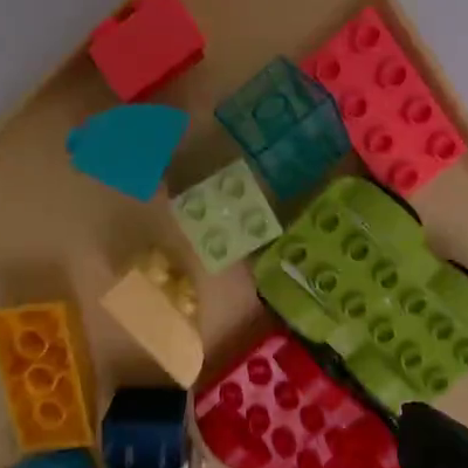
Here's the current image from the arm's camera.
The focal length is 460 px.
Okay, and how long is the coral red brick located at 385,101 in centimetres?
6.5 centimeters.
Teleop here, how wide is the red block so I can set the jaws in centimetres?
3.4 centimeters.
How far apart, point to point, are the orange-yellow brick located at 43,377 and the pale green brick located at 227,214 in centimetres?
10.1 centimeters.
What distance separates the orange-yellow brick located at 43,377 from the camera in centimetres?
18.9 centimeters.
